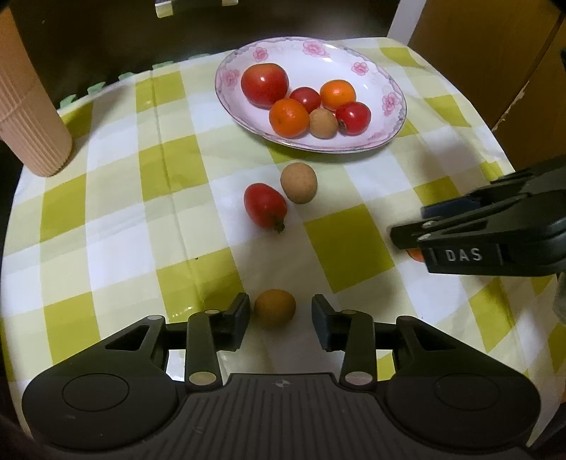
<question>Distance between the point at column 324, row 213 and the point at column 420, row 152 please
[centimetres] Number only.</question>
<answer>13.5</answer>
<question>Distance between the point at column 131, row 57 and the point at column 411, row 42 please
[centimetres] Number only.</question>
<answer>91.6</answer>
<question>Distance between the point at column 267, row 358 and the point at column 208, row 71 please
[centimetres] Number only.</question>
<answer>29.3</answer>
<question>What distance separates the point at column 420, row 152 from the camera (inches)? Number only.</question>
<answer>9.3</answer>
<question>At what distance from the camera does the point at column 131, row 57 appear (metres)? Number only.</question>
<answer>0.226</answer>
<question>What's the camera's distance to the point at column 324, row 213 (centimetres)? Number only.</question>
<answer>20.2</answer>
